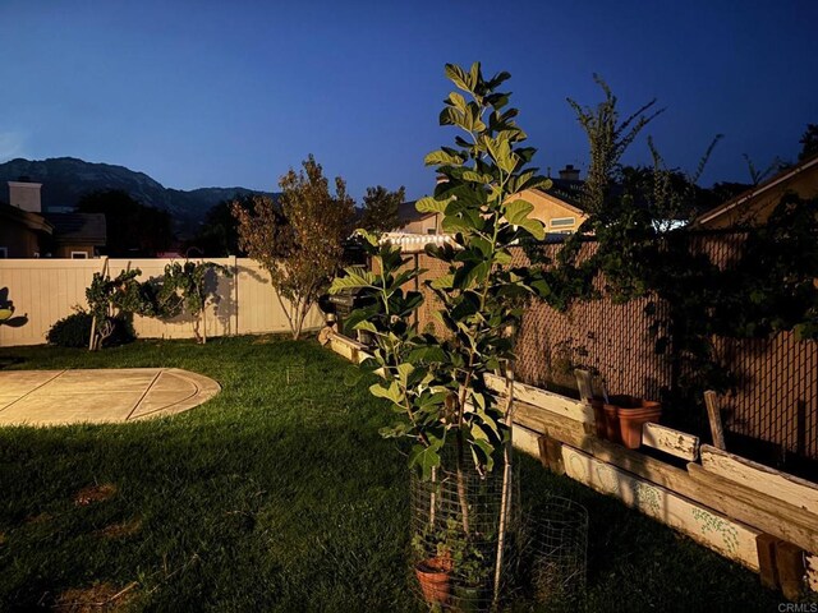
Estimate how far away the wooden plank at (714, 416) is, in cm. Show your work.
Opposite edges: (709, 389), (720, 449)
Real size ≈ 40.2 cm
Apparent size = √((720 - 709)² + (449 - 389)²) = 61 px
Focal length ≈ 630 px
Depth = focal length × real size / apparent size = 630 × 40.2 / 61 = 415.2 cm
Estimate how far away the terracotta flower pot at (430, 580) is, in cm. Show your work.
Opposite edges: (432, 557), (432, 604)
Real size ≈ 23.8 cm
Apparent size = 604 - 557 = 47 px
Depth = focal length × real size / apparent size = 630 × 23.8 / 47 = 319.0 cm
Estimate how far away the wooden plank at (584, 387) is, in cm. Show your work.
Opposite edges: (580, 368), (587, 402)
Real size ≈ 29.7 cm
Apparent size = √((587 - 580)² + (402 - 368)²) = 35 px
Depth = focal length × real size / apparent size = 630 × 29.7 / 35 = 534.6 cm
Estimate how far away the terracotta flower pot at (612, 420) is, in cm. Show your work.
Opposite edges: (609, 403), (613, 441)
Real size ≈ 29.7 cm
Apparent size = √((613 - 609)² + (441 - 403)²) = 38 px
Depth = focal length × real size / apparent size = 630 × 29.7 / 38 = 492.4 cm
